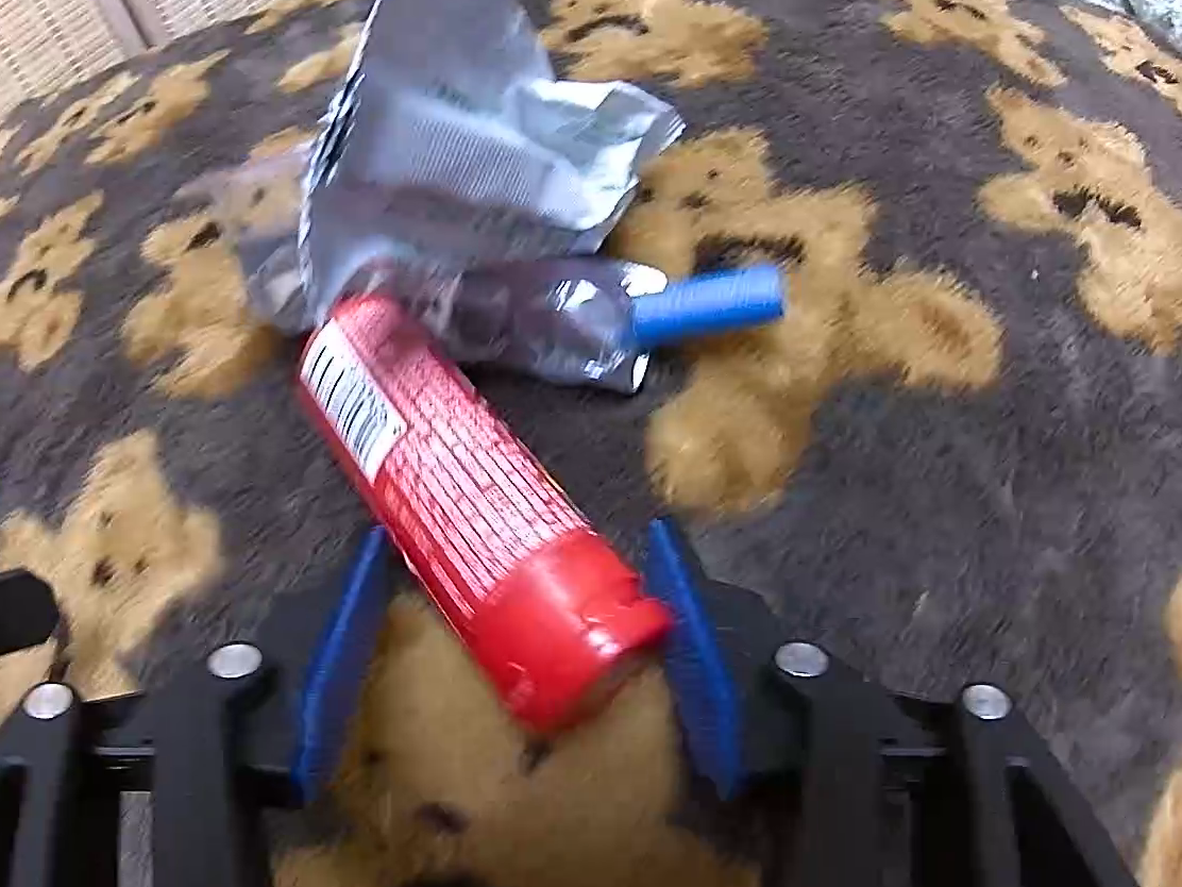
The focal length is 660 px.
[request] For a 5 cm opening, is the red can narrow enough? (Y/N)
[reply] Y
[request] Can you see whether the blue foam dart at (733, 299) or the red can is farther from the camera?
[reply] The blue foam dart
